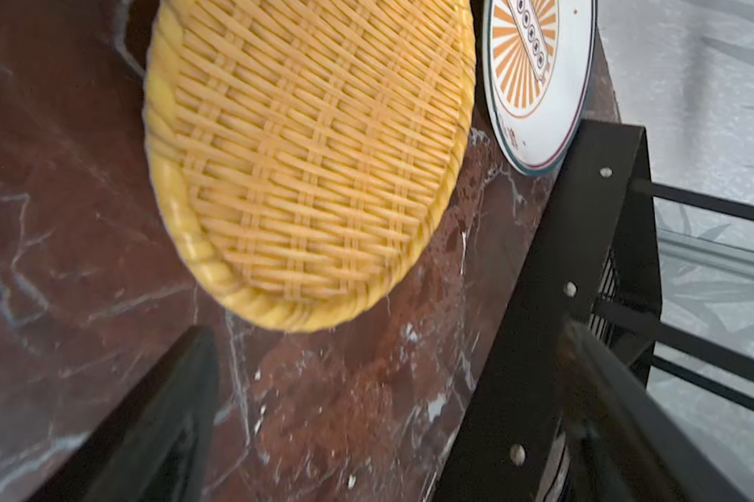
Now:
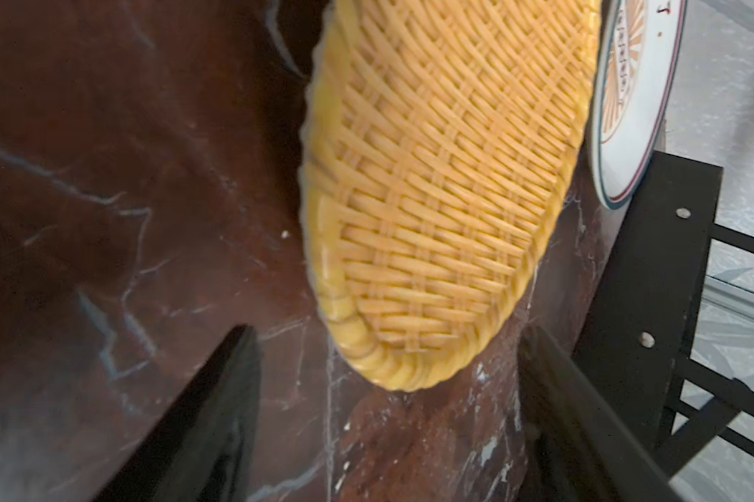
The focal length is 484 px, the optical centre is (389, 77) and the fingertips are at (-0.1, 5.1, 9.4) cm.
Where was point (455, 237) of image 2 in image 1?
[340, 208]
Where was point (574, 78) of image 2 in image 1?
[456, 67]
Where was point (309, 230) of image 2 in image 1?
[158, 189]
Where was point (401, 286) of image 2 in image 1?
[277, 245]
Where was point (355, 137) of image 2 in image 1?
[204, 119]
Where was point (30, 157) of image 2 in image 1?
out of view
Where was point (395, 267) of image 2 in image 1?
[268, 228]
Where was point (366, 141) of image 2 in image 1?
[219, 123]
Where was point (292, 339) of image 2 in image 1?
[184, 299]
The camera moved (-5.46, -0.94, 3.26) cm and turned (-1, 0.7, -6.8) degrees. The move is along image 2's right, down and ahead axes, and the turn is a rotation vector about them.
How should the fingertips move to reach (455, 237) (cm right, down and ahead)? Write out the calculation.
In image 1: (340, 208)
Lens distortion: small
Corrected for the turn = (340, 208) rotated by (1, -0.7, 6.8) degrees = (320, 192)
Parallax in x = 320 - 455 = -135 px
Pixels from centre = 320 - 389 = -69 px
Depth = (focal length · move right - pixels from centre · move ahead) / parallax = (484 · (-5.46) - (-69) · 3.26) / (-135) = (-2642.64 - (-224.94)) / (-135) = -2417.7 / (-135) = 17.9 cm
Right of the camera ≈ 2.5 cm
Down from the camera ≈ 5.5 cm
From the fingertips = (right, down, depth) - fingertips = (2.5, 5.5, 17.9) - (-0.1, 5.1, 9.4) = (2.6, 0.4, 8.5) cm
Between the fingers? no
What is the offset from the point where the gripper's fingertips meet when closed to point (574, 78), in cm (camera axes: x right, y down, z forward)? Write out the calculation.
In image 1: (456, 67)
Lens distortion: small
Corrected for the turn = (456, 67) rotated by (1, -0.7, 6.8) degrees = (451, 66)
Parallax in x = 451 - 574 = -123 px
Pixels from centre = 451 - 389 = 62 px
Depth = (focal length · move right - pixels from centre · move ahead) / parallax = (484 · (-5.46) - 62 · 3.26) / (-123) = (-2642.64 - 202.12) / (-123) = -2844.76 / (-123) = 23.1 cm
Right of the camera = (x - centre x) · depth / focal length = (574 - 389) · 23.1 / 484 = 8.8 cm
Down from the camera = (y - centre y) · depth / focal length = (78 - 77) · 23.1 / 484 = 0.0 cm
From the fingertips = (right, down, depth) - fingertips = (8.8, 0.0, 23.1) - (-0.1, 5.1, 9.4) = (8.9, -5.1, 13.7) cm
Between the fingers? no
